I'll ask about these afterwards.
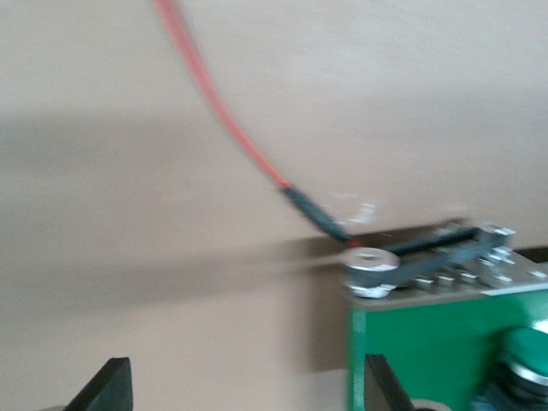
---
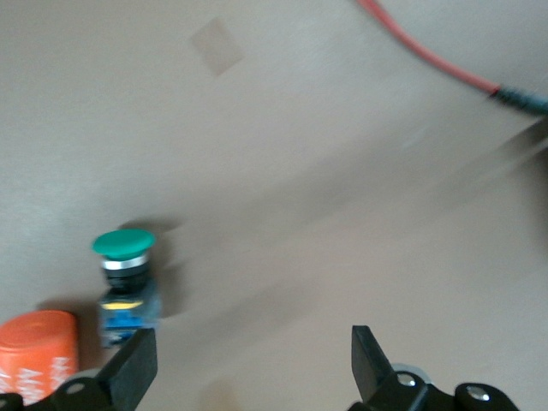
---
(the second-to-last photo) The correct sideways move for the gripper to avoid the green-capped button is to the left.
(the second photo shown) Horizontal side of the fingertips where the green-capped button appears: left
